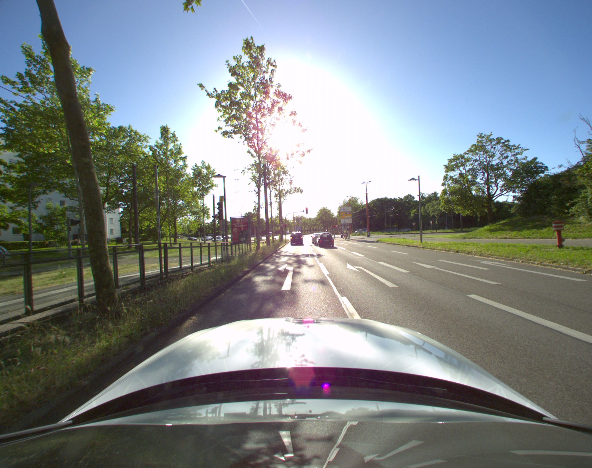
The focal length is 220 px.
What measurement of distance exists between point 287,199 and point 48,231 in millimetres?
36272

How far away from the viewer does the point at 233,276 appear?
23.7 ft

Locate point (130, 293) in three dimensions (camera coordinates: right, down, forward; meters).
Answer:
(-3.31, 1.18, 4.34)

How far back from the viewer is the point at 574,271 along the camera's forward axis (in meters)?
7.27

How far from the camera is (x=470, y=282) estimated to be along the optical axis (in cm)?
644

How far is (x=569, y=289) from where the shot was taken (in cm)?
539

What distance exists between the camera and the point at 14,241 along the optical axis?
32.1 meters

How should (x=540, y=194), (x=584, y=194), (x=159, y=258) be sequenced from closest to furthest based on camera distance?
(x=159, y=258), (x=584, y=194), (x=540, y=194)

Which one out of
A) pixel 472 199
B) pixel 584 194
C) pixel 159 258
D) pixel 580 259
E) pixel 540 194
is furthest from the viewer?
pixel 472 199

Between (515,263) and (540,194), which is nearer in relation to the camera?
(515,263)

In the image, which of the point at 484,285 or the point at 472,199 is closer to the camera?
the point at 484,285

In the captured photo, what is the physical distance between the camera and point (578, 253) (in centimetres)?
865

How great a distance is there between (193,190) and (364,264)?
3225 centimetres

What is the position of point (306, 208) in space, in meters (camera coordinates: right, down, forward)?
(1.09, -4.10, 38.47)

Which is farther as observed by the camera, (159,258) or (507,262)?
(507,262)

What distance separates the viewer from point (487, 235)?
21.6 meters

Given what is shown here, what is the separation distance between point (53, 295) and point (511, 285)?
10640 mm

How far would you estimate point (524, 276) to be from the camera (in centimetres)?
699

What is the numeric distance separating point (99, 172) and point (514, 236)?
82.8 ft

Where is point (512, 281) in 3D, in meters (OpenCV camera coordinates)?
(6.15, 1.39, 6.42)

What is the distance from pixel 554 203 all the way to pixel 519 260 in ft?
50.7

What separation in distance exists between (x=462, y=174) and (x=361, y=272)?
2853cm

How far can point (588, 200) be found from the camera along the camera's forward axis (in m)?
15.6
